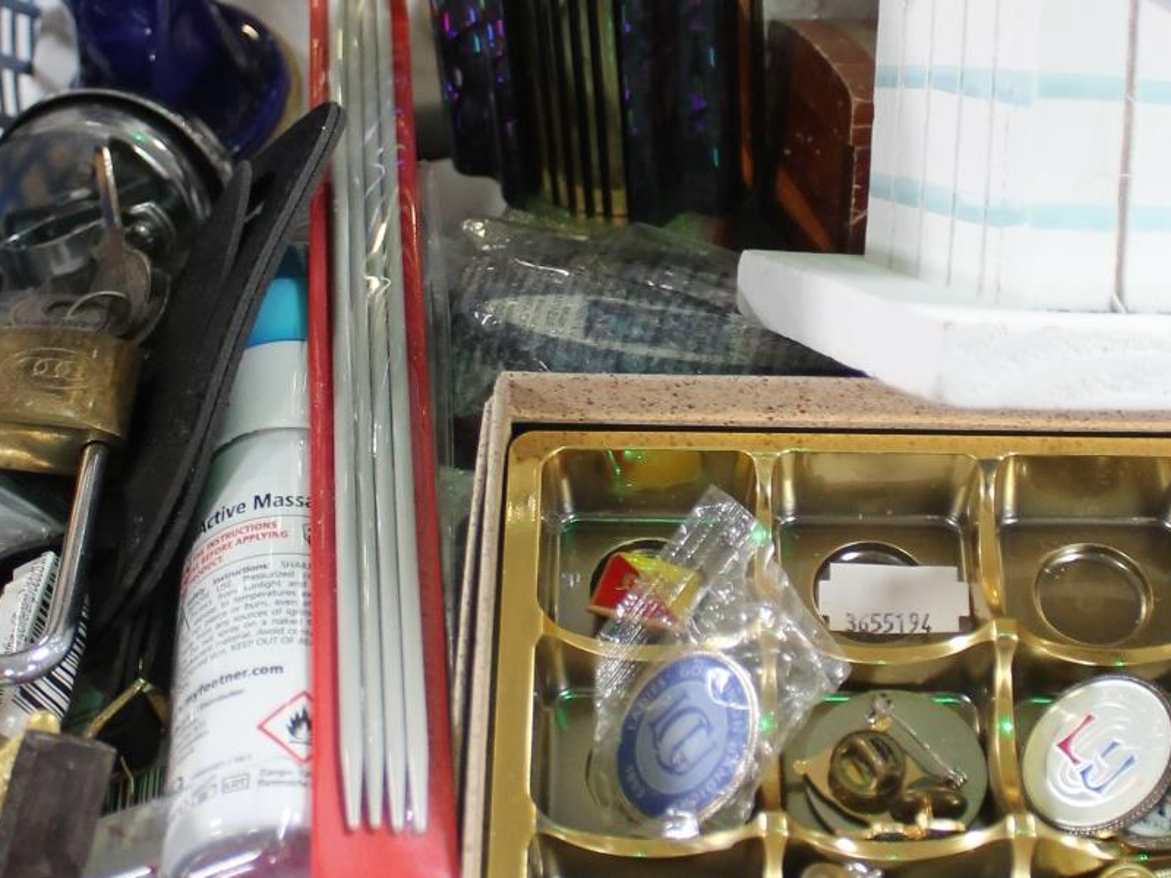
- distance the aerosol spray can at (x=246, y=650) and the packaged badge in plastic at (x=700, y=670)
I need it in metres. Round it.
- 0.08 metres
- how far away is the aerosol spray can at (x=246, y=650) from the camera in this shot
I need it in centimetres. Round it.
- 57 centimetres
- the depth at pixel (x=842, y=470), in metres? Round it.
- 0.62 metres
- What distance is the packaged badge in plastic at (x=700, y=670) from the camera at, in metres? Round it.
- 0.58 metres
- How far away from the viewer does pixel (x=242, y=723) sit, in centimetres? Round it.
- 56 centimetres
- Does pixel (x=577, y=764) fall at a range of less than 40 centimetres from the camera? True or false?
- false
